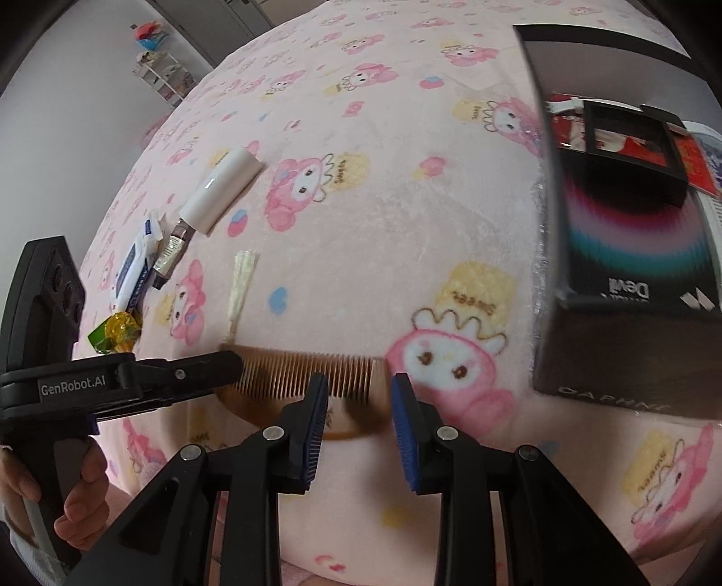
In this picture, how far from the camera is the point at (339, 93), in millimeters? No need to be exact. Format: JSON
Answer: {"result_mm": 261}
What's the range from the camera to the blue-white tube at pixel (135, 266), in millimeters? No need to be exact. Format: JSON
Answer: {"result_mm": 267}
Please compare the point at (210, 273) and the point at (262, 137) and say which is nearer to the camera. Format: JSON
Answer: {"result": "point at (210, 273)"}
Which has the larger distance to the camera, the point at (418, 523) or the point at (363, 129)? Format: JSON
Answer: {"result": "point at (363, 129)"}
the depth at the point at (136, 415), in millimeters? No need to be exact. Format: JSON
Answer: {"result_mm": 207}
